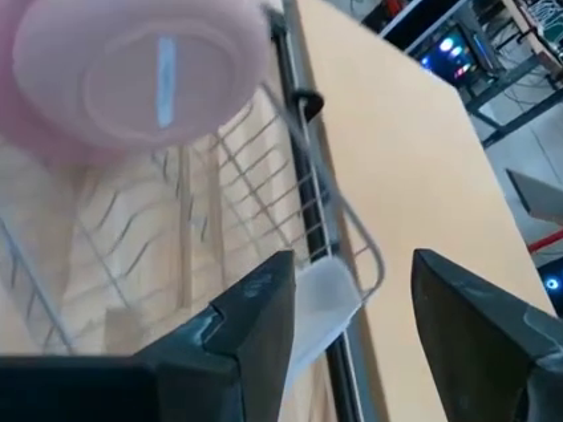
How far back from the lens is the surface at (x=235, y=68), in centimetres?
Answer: 34.6 centimeters
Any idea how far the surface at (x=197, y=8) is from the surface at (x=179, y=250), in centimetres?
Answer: 28.4 centimeters
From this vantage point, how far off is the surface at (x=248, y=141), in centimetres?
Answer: 63.8 centimeters
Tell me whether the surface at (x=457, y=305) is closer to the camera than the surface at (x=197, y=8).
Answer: yep
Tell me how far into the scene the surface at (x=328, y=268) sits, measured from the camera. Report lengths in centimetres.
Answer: 41.4 centimeters
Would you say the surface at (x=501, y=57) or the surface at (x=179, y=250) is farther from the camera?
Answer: the surface at (x=501, y=57)
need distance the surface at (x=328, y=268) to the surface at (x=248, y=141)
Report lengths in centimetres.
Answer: 28.9 centimeters
